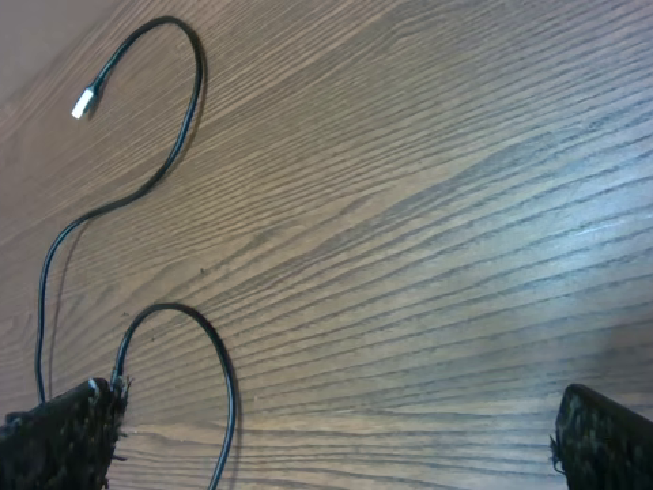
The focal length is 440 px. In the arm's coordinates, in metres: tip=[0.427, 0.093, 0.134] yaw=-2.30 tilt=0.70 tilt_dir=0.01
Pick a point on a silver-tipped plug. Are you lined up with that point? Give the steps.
Silver-tipped plug: pixel (87, 97)
Going straight down, the gripper lands at: (489, 331)
Gap right in the image ≈ -0.363 m
Gap up in the image ≈ 0.190 m
Image right, in the arm's axes = (cos(yaw), sin(yaw)) = (cos(-2.30), sin(-2.30)) = (-0.666, -0.746)
Image up, in the arm's axes = (-sin(yaw), cos(yaw)) = (0.746, -0.666)
Move = gap right · image right + gap up · image up = -0.363 · (-0.666, -0.746) + 0.190 · (0.746, -0.666) = (0.383, 0.144) m
New position = tip + move = (0.427, 0.093) + (0.383, 0.144) = (0.810, 0.237) m
Length of the move = √(0.383² + 0.144²) = 0.409 m
Lined up (within 0.02 m)? 0.409 ≥ 0.02, so no
